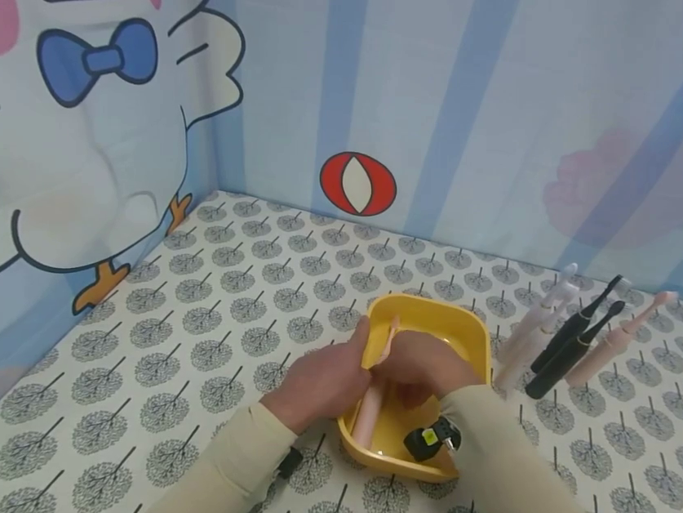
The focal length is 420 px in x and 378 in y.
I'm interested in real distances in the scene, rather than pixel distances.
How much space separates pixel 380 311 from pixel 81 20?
46.7 centimetres

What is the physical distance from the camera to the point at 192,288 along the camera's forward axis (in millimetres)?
628

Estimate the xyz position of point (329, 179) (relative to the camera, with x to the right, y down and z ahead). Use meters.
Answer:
(-0.021, -0.154, 0.765)

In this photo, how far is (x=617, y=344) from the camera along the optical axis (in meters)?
0.499

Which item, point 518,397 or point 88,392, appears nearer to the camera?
point 88,392

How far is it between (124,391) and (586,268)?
748 mm

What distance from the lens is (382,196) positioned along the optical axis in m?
0.753

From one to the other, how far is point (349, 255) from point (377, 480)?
14.94 inches

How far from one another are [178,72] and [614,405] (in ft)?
2.616

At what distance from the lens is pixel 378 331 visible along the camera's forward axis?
0.599 meters

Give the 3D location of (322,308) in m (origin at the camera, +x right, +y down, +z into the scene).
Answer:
(-0.026, 0.084, 0.628)

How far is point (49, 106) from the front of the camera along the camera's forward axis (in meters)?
0.414

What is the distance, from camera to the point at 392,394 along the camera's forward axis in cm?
52.2

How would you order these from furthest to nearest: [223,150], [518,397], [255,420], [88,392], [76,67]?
[223,150] > [518,397] > [88,392] > [76,67] > [255,420]

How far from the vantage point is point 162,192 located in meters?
0.652

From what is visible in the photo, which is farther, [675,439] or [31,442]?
[675,439]

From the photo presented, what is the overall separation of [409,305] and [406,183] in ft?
0.857

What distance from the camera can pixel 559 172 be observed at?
644 millimetres

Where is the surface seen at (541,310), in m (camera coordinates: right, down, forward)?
(0.246, 0.073, 0.503)

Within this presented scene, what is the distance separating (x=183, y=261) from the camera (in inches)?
26.21

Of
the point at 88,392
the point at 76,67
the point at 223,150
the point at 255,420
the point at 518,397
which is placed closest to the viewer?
the point at 255,420

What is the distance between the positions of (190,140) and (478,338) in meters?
0.569

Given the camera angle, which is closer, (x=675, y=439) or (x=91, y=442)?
(x=91, y=442)
